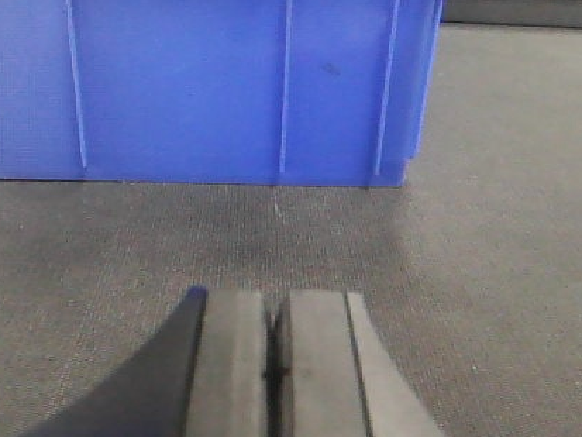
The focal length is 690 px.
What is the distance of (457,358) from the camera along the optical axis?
13.17 inches

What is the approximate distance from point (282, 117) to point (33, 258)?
0.18 metres

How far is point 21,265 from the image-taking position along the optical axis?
1.245 feet

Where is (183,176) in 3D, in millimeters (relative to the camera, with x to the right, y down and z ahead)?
(-75, -29, 484)

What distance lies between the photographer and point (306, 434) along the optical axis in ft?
0.26

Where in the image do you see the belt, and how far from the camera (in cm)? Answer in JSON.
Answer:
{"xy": [557, 248], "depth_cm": 44.0}

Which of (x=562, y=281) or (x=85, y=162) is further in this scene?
(x=85, y=162)

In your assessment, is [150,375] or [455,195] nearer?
[150,375]

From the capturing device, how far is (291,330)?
0.10 meters

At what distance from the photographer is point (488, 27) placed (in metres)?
1.02

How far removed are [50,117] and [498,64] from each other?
0.58 m

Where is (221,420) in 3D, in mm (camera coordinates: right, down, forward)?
(-8, 23, 81)

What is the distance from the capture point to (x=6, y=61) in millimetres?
426

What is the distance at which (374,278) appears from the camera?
1.292 feet

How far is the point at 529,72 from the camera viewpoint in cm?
81.8

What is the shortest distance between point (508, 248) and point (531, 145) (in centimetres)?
19.9

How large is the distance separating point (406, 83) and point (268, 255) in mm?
154

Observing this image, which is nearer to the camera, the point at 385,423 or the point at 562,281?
the point at 385,423
